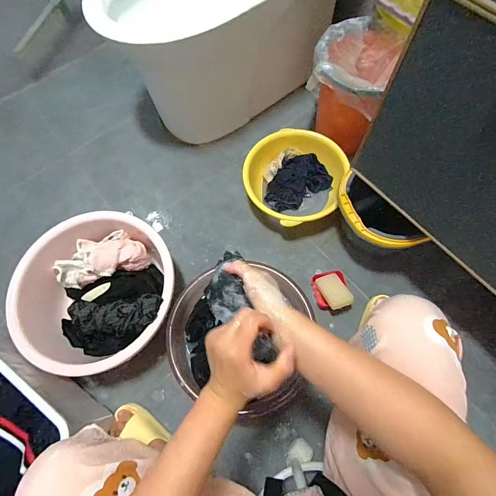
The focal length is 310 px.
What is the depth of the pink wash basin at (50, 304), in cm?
78.9
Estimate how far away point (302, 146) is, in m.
0.870
